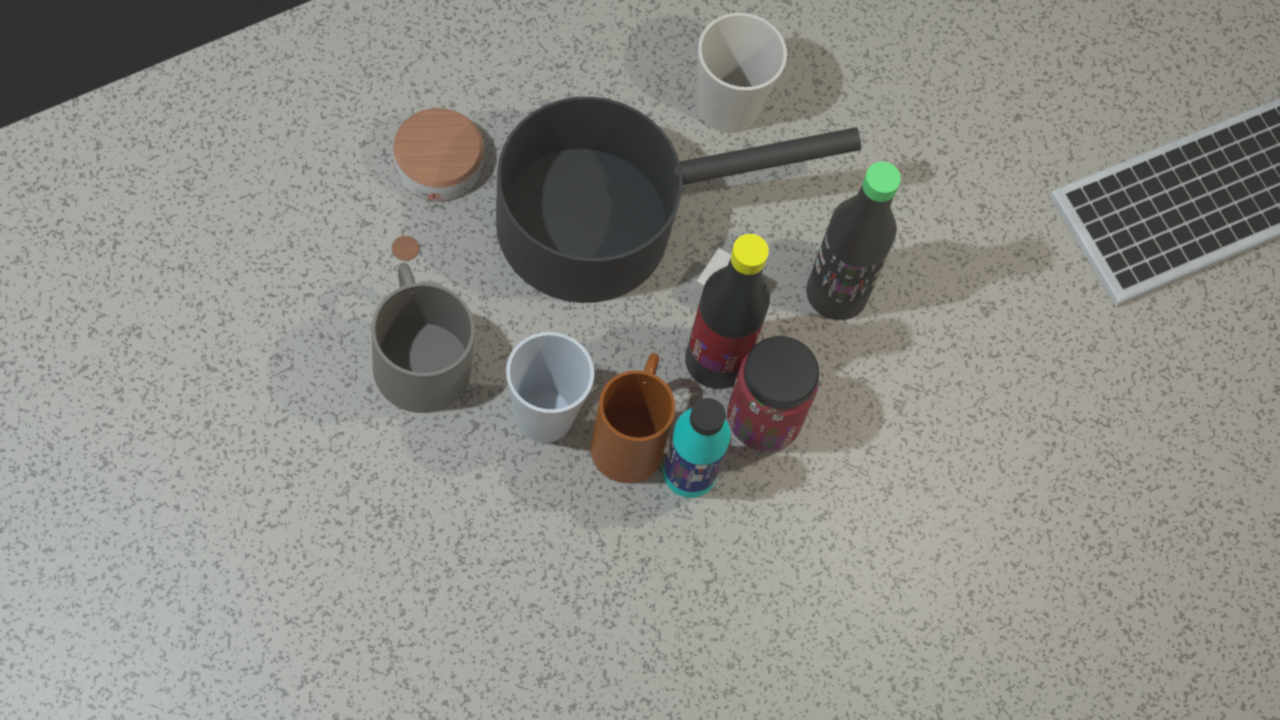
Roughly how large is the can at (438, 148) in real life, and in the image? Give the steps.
Real size: about 9.0 cm
Edges: (438, 108), (438, 200)
Size in pixels = 200 - 108 = 92 px
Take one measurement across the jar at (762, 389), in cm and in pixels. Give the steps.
Real size: about 6.9 cm
Edges: (736, 380), (810, 406)
Size in pixels = sqrt((810 - 736)^2 + (406 - 380)^2) = 78 px
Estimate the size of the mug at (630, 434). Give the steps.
Real size: about 11.5 cm
Edges: (621, 482), (646, 362)
Size in pixels = sqrt((646 - 621)^2 + (482 - 362)^2) = 123 px
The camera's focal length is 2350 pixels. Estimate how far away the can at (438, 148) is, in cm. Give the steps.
Depth = focal length * real size / size in pixels = 2350 * 9.0 / 92 = 229.9 cm
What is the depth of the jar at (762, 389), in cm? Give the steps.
Depth = focal length * real size / size in pixels = 2350 * 6.9 / 78 = 207.9 cm
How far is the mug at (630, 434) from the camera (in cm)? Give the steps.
Depth = focal length * real size / size in pixels = 2350 * 11.5 / 123 = 219.7 cm
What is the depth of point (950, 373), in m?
2.199
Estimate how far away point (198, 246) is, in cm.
217.8
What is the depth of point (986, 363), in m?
2.207
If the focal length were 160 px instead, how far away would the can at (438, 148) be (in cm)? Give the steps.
Depth = focal length * real size / size in pixels = 160 * 9.0 / 92 = 15.7 cm
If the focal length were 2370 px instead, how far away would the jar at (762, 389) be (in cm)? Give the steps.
Depth = focal length * real size / size in pixels = 2370 * 6.9 / 78 = 209.7 cm
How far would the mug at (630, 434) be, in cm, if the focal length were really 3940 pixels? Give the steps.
Depth = focal length * real size / size in pixels = 3940 * 11.5 / 123 = 368.4 cm
